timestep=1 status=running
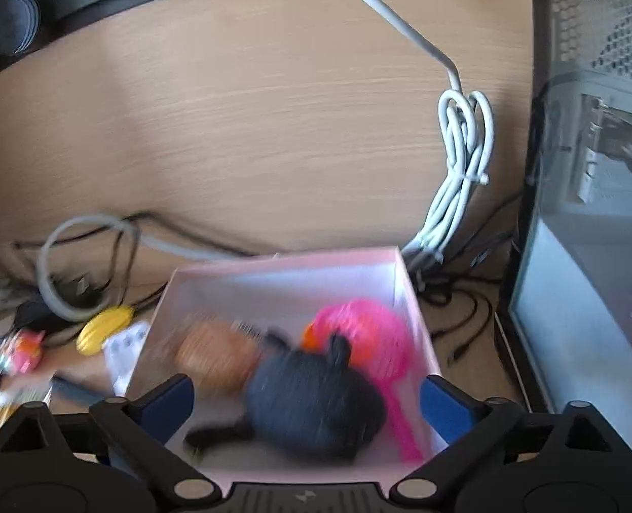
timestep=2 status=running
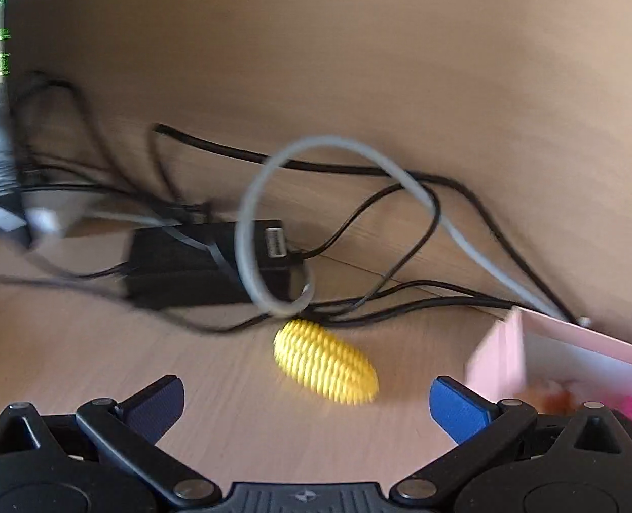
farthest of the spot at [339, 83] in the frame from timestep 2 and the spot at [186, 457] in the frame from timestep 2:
The spot at [339, 83] in the frame from timestep 2.
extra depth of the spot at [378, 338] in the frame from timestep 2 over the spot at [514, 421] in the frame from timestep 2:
166 mm.
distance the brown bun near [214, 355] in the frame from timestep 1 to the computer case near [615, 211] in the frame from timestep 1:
305 mm.
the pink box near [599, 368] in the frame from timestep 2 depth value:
181 mm.
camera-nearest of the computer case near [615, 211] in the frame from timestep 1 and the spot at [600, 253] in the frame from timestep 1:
The spot at [600, 253] in the frame from timestep 1.
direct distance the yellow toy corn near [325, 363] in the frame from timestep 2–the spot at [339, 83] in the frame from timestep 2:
160 mm.
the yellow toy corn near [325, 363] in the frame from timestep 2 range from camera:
201 mm.
